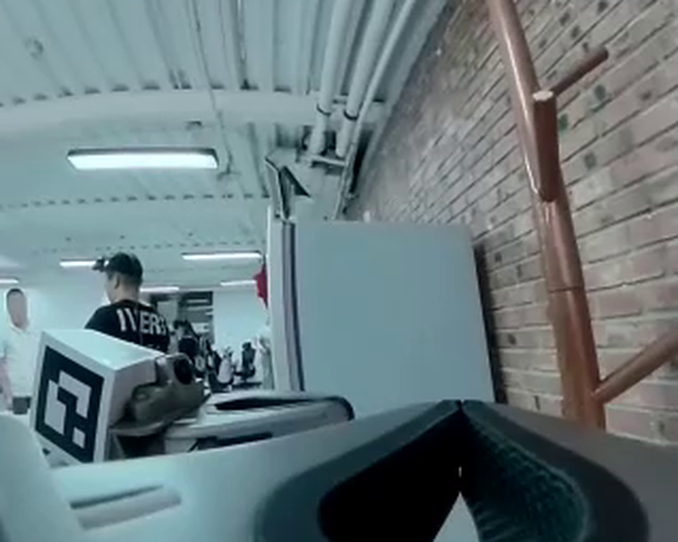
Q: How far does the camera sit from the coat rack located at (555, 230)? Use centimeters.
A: approx. 21.0 cm
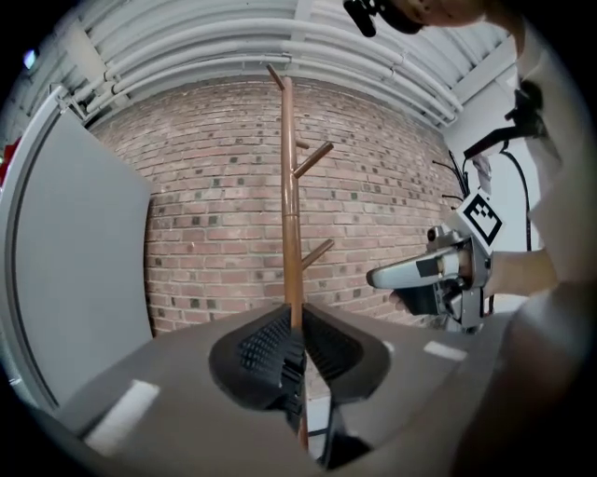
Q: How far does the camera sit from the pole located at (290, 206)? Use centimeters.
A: approx. 23.9 cm
